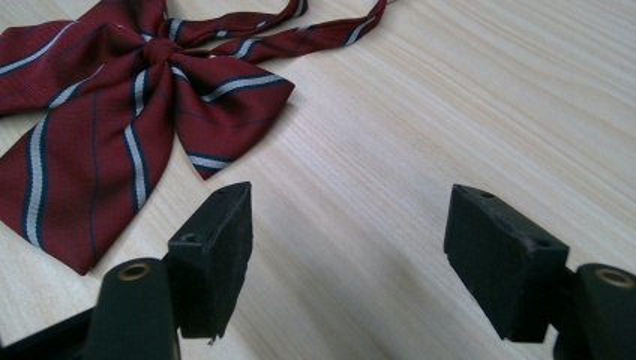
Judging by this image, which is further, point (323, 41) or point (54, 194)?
point (323, 41)

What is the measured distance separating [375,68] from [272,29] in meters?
0.062

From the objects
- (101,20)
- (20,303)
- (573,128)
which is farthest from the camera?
(101,20)

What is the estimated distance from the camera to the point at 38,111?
156mm

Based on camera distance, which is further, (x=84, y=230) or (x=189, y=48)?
(x=189, y=48)

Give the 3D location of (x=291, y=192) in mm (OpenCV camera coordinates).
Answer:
(-11, 6, 139)

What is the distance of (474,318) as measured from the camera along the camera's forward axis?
11.9 cm

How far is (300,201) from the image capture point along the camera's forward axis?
138 millimetres

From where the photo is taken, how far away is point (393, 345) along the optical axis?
0.115 metres

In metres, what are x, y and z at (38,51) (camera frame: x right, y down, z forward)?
(-0.140, -0.064, 0.162)

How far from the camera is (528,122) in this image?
153 mm

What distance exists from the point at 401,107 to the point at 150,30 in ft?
0.439

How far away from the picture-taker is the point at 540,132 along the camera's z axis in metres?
0.151

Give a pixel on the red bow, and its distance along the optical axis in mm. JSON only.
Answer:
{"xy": [113, 113], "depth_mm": 149}

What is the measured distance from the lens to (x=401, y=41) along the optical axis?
0.174 metres

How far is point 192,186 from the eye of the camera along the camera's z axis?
141mm

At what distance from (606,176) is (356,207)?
0.365 ft

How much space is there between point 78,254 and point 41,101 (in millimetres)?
78
